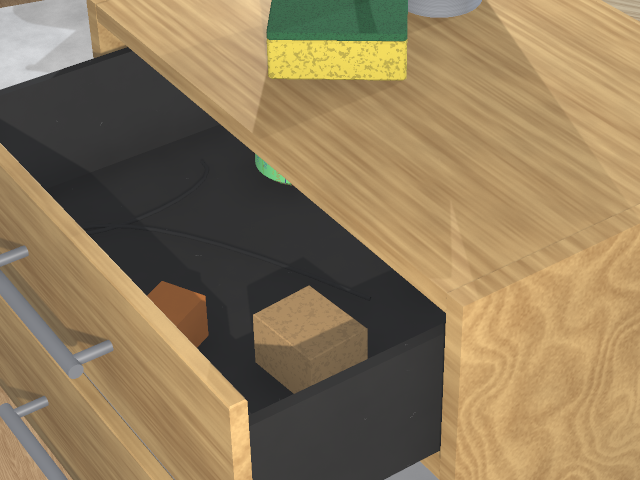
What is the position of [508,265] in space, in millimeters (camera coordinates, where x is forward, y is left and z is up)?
(925, -114, -15)

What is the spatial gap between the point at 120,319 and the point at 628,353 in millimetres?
338

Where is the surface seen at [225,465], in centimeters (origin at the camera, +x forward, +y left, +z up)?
(89.3, 5.5, -13.1)

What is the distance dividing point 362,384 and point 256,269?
0.25 metres

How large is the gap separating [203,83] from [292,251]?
0.15 m

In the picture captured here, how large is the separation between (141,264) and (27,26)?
1.61 metres

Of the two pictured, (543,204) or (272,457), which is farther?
(543,204)

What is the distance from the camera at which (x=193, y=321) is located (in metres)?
1.06

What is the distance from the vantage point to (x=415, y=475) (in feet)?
3.84

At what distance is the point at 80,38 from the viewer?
263.9 centimetres

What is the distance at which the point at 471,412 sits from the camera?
0.95 metres

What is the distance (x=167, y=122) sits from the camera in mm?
1279

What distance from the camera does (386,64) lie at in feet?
3.58

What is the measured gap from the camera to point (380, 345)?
1.08 meters

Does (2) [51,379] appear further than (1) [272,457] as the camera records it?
Yes

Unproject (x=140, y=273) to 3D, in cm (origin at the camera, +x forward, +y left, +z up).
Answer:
(114.9, 13.4, -2.5)

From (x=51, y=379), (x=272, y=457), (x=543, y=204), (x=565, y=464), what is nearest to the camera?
(x=272, y=457)

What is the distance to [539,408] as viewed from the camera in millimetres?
996

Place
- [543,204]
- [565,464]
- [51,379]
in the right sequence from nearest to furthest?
[543,204], [565,464], [51,379]

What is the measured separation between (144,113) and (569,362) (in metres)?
0.45

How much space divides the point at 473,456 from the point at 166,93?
1.458 feet

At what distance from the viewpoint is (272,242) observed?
117.7 cm
